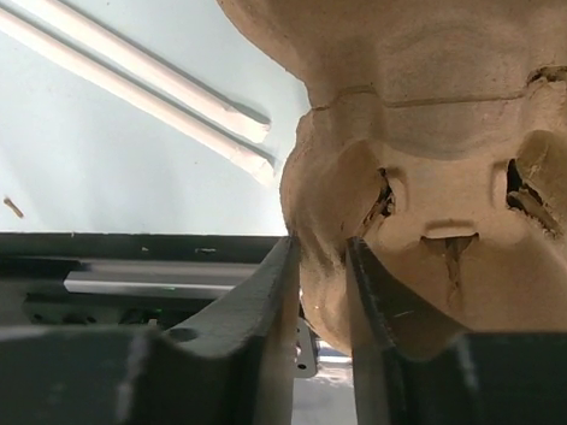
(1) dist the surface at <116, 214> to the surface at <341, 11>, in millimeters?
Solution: 208 mm
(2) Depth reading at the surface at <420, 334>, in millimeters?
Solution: 74 mm
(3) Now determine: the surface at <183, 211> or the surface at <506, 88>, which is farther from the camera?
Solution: The surface at <183, 211>
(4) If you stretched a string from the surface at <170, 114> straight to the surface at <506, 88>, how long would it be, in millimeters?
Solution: 162 mm
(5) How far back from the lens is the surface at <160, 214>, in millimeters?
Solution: 271 mm
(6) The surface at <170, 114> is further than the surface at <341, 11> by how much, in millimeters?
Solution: 118 mm
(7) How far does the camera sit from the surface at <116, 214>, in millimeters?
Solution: 278 mm
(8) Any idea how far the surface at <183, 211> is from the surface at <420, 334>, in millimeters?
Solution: 207 mm
